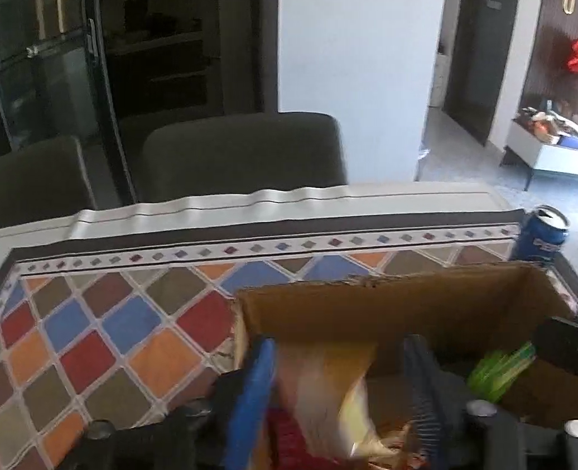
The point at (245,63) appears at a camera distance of 1.27 metres.
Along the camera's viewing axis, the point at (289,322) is 0.23 metres out.
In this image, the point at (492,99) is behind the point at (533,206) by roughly 0.55 metres.
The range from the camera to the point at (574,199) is 1.86 metres.
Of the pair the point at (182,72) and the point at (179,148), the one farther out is the point at (182,72).
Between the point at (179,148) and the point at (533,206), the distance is 2.11 metres.
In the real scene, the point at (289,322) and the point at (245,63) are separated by 1.30 metres, point to point.
